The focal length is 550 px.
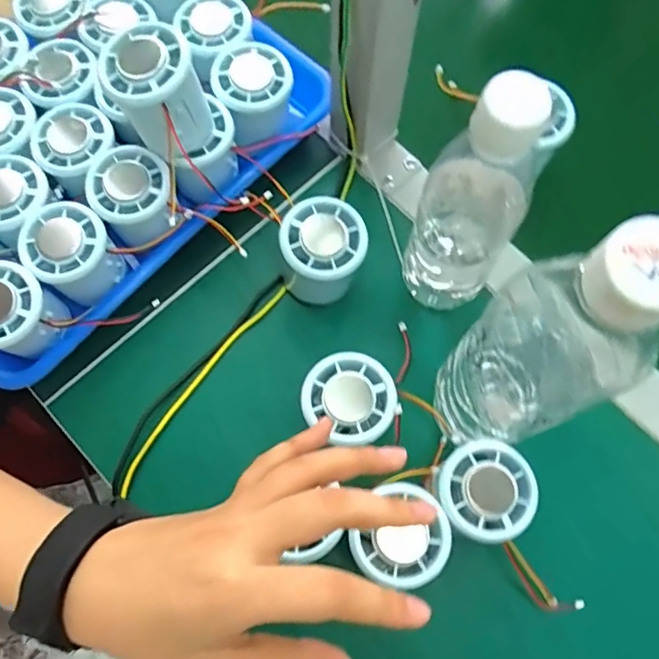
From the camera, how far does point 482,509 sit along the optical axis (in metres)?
0.307

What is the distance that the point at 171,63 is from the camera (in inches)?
13.26

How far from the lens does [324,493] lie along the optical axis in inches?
8.86

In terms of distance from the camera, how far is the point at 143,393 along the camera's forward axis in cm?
42.1

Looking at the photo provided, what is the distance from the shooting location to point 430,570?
11.63 inches

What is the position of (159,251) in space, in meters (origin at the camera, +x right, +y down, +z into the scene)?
(-0.120, -0.053, 0.390)

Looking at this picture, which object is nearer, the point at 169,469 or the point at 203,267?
the point at 169,469

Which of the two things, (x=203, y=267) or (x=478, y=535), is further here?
(x=203, y=267)

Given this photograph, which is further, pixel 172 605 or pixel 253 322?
pixel 253 322

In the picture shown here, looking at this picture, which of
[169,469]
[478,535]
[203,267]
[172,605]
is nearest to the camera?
[172,605]

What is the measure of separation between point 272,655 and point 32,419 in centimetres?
64.5

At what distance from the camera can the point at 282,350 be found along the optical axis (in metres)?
0.415

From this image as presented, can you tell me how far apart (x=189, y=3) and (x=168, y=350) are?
0.827 feet

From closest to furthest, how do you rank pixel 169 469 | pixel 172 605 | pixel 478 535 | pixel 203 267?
pixel 172 605, pixel 478 535, pixel 169 469, pixel 203 267

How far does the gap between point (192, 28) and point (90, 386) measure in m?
0.269

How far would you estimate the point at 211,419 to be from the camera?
396 mm

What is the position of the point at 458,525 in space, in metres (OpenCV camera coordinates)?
(0.074, 0.113, 0.306)

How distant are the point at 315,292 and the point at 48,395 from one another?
0.206 m

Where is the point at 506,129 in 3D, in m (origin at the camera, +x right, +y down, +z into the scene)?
(0.077, -0.086, 0.253)

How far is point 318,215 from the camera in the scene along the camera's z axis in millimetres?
365

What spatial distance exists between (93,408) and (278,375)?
14.1 centimetres

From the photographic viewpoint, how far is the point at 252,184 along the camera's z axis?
1.365 feet

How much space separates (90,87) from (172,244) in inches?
4.97
